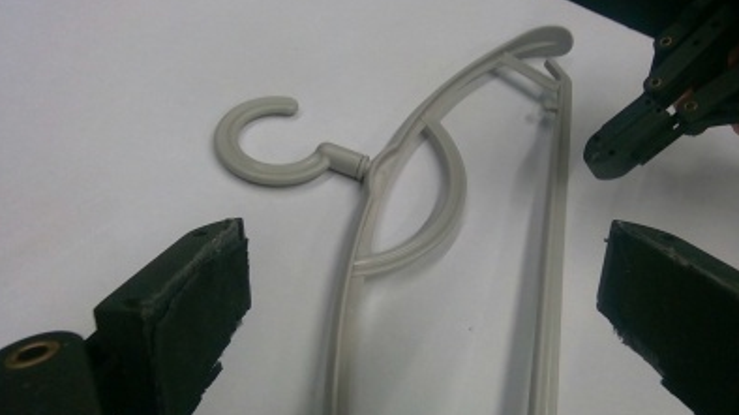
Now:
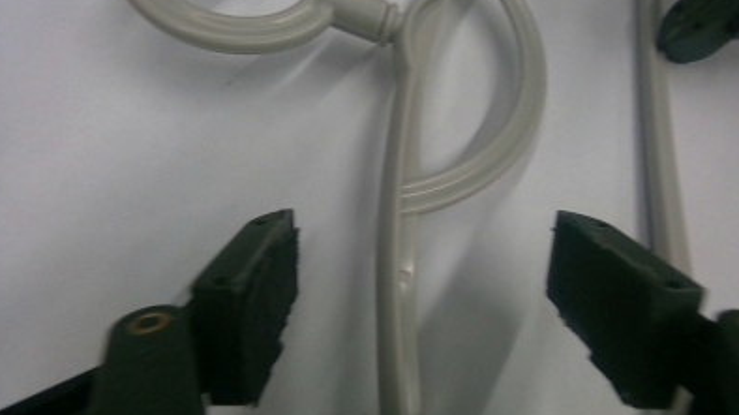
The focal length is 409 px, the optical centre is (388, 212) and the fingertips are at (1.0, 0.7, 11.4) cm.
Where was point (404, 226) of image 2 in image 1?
[352, 283]
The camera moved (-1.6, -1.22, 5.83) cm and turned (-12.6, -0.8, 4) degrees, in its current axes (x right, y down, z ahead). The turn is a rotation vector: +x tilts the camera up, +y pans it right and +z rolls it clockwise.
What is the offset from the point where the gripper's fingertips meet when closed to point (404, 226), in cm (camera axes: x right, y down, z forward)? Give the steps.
Same point in image 1: (352, 283)
Lens distortion: small
Corrected for the turn = (352, 283) rotated by (12.6, 0.8, -4) degrees = (360, 194)
Shift in x = 360 - 404 = -44 px
Pixels from centre = 360 - 388 = -28 px
Depth = (focal length * move right - pixels from centre * move ahead) / shift = (409 * (-1.6) - (-28) * 5.83) / (-44) = (-654.4 - (-163.24)) / (-44) = -491.16 / (-44) = 11.2 cm
Right of the camera = (x - centre x) * depth / focal length = (404 - 388) * 11.2 / 409 = 0.4 cm
Down from the camera = (y - centre y) * depth / focal length = (226 - 212) * 11.2 / 409 = 0.4 cm
From the fingertips = (right, down, depth) - fingertips = (0.4, 0.4, 11.2) - (1.0, 0.7, 11.4) = (-0.6, -0.3, -0.2) cm
Between the fingers? yes
